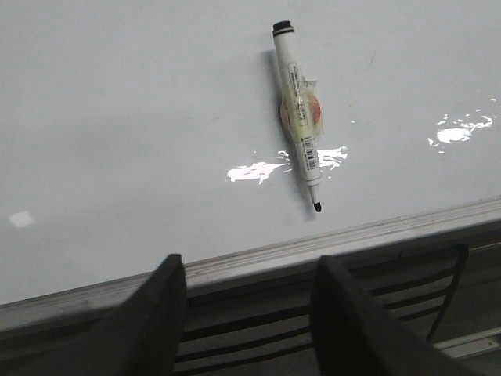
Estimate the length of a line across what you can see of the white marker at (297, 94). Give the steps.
Actual size ≈ 13.5 cm
Opposite edges: (286, 21), (315, 209)
Size in the image = √((315 − 286)² + (209 − 21)²) = 190 px
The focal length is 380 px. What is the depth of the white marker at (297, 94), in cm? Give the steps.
Distance from the camera = focal length × actual size / size in the image = 380 × 13.5 / 190 = 27.0 cm
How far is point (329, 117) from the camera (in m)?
0.300
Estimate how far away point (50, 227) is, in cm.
28.4
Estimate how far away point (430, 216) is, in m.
0.312
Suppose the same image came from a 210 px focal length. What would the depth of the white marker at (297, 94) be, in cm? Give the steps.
Distance from the camera = focal length × actual size / size in the image = 210 × 13.5 / 190 = 14.9 cm
